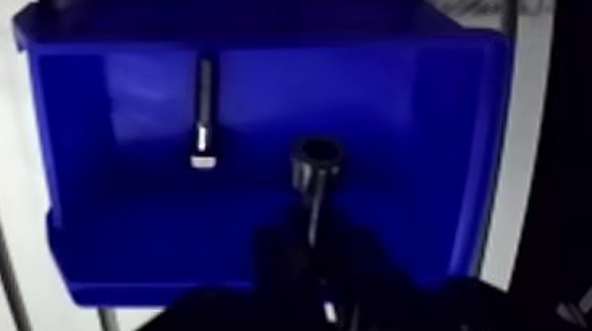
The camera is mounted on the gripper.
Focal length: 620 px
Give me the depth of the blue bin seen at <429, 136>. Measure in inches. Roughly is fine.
~10 in
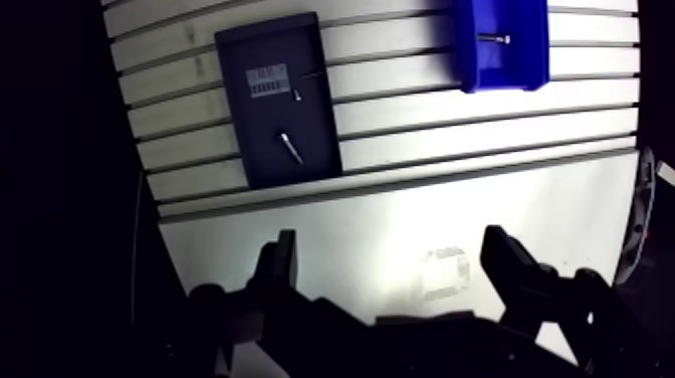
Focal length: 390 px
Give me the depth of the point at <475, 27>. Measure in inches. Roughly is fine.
~15 in
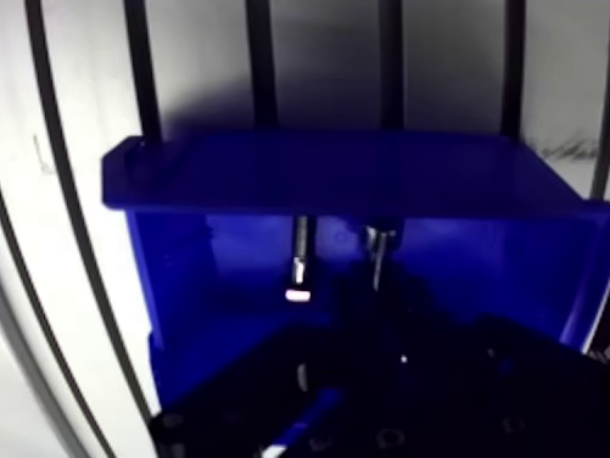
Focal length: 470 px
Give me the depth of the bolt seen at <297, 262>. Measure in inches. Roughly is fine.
~8 in
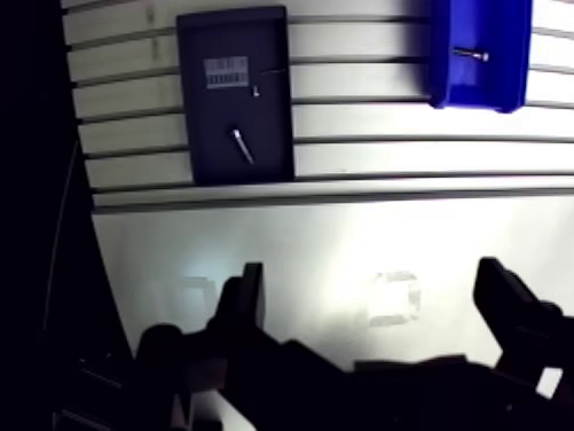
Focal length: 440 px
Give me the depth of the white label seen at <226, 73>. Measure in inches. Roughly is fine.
~20 in
